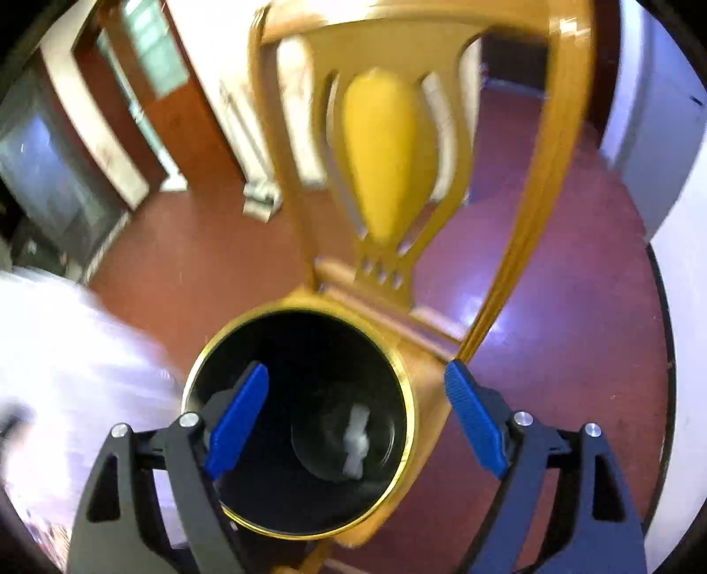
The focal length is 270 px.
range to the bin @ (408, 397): 8 inches.
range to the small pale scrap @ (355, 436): 13 inches.
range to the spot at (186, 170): 66 inches.
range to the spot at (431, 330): 18 inches.
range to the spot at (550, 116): 5 inches.
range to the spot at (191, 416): 3 inches.
